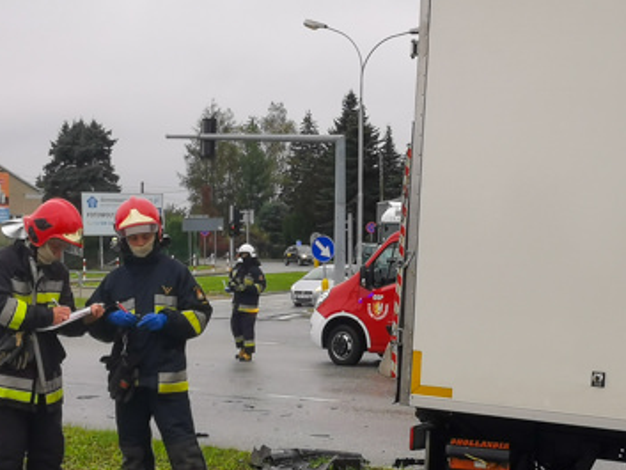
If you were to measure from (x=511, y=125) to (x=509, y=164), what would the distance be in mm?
194

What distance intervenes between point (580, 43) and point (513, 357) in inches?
61.5

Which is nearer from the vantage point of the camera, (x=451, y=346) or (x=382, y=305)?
(x=451, y=346)

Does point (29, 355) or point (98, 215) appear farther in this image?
point (98, 215)

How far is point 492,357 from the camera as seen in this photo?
5.57 m

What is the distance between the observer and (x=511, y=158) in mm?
5551

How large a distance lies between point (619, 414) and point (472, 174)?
1.40 meters

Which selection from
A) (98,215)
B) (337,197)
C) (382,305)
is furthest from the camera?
(98,215)

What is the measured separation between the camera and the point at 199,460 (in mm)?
6047

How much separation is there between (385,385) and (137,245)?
8.62 metres

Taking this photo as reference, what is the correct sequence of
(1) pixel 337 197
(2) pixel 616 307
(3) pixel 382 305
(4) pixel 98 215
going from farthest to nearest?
(4) pixel 98 215 > (1) pixel 337 197 > (3) pixel 382 305 > (2) pixel 616 307

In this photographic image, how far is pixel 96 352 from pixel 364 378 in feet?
18.0

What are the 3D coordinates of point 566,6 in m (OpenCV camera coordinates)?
(1.23, -1.11, 5.45)

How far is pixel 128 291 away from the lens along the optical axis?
245 inches

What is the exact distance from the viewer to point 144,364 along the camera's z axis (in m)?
6.09

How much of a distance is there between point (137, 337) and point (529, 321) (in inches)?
83.7

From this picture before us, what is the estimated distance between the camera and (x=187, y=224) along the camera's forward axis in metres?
54.8

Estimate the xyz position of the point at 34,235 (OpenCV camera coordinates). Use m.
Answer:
(-1.49, 0.00, 5.99)

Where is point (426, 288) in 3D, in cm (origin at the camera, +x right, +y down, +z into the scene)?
(59, 28, 575)

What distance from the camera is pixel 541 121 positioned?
5.48 meters

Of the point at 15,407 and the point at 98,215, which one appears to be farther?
the point at 98,215

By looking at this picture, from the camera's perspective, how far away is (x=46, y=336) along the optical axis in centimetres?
607

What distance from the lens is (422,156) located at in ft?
19.1
